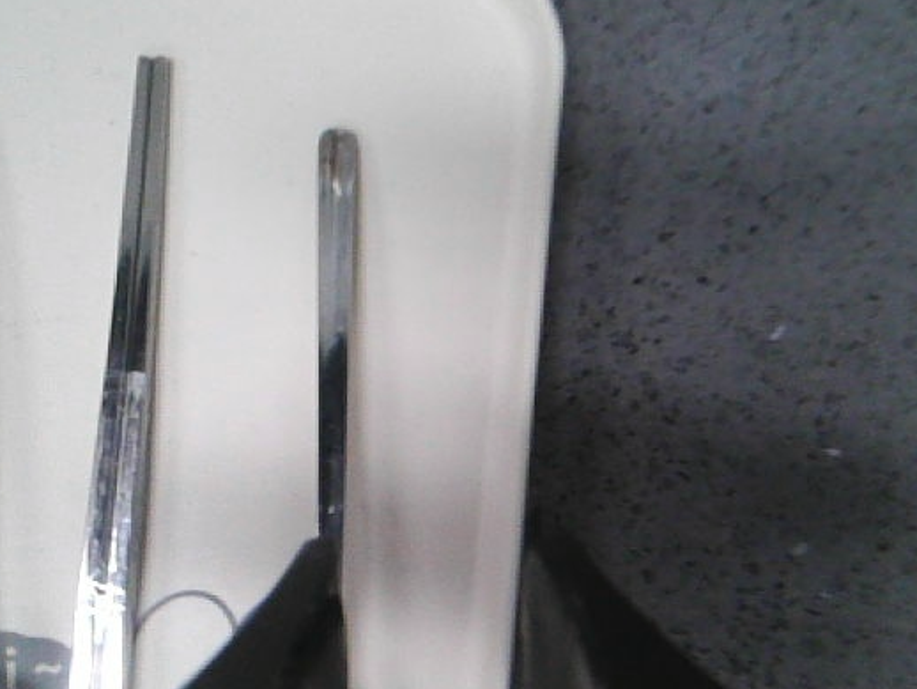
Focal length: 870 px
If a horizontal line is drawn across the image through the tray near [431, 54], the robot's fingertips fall below it.
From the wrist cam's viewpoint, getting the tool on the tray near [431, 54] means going up.
